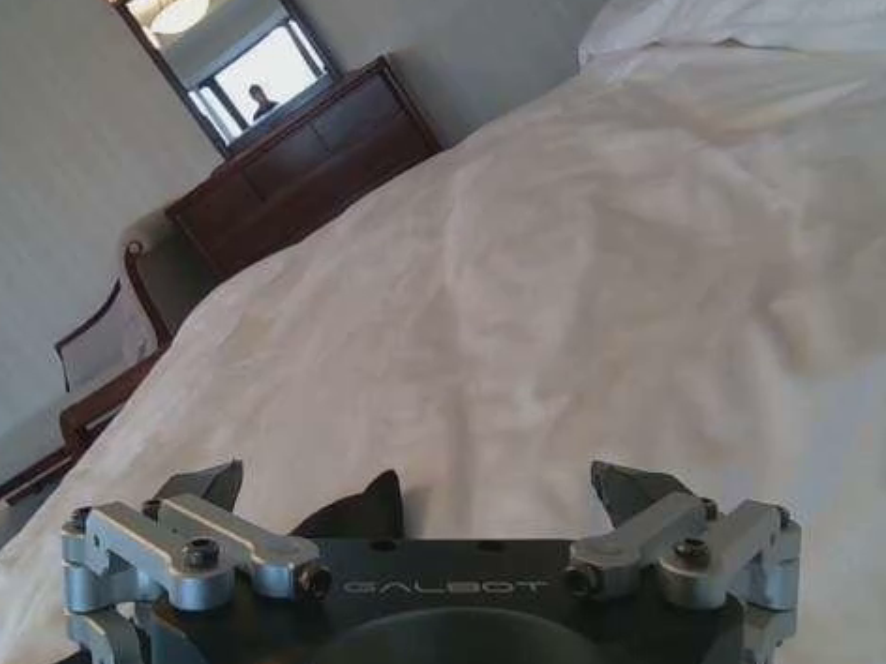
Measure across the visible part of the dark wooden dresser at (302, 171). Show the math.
True span ≈ 113.0 cm
Edge pixels: (194, 241), (412, 101)
Span in pixels = sqrt((412 - 194)^2 + (241 - 101)^2) = 259 px
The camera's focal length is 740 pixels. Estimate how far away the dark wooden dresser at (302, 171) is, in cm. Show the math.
Distance from the camera = focal length * true span / span in pixels = 740 * 113.0 / 259 = 322.9 cm
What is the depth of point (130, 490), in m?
0.721
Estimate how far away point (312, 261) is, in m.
1.249
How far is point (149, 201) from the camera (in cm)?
370.1
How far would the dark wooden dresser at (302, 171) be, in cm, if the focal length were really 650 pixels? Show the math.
Distance from the camera = focal length * true span / span in pixels = 650 * 113.0 / 259 = 283.6 cm
